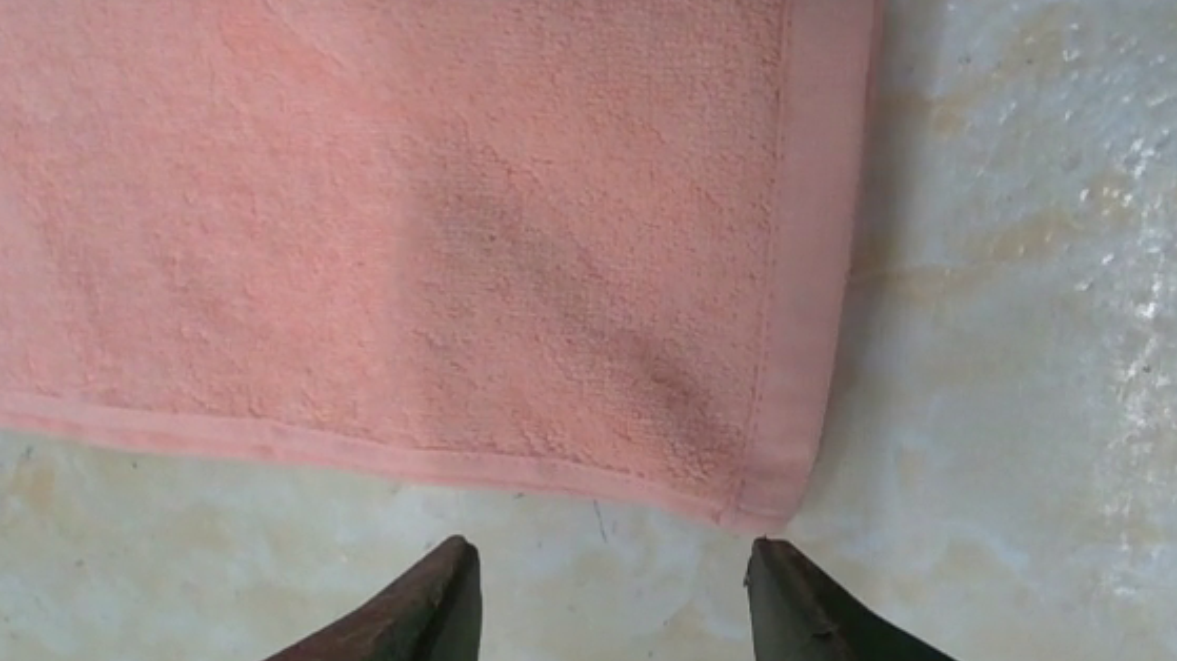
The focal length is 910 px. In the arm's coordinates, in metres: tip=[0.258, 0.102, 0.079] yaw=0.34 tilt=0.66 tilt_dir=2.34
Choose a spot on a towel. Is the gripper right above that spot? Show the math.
Towel: at (363, 196)
Spot straight below the gripper: (710, 448)
Gap right in the image ≈ -0.087 m
Gap up in the image ≈ 0.054 m
Image right, in the arm's axes = (cos(yaw), sin(yaw)) = (cos(0.34), sin(0.34)) = (0.943, 0.333)
Image up, in the arm's axes = (-sin(yaw), cos(yaw)) = (-0.333, 0.943)
Move = gap right × image right + gap up × image up = -0.087 × (0.943, 0.333) + 0.054 × (-0.333, 0.943) = (-0.100, 0.022) m
Goal = tip + move = (0.258, 0.102) + (-0.100, 0.022) = (0.158, 0.124) m
Length of the move = √((-0.100)² + 0.022²) = 0.102 m
Lined up (within 0.02 m)? 0.102 ≥ 0.02, so no
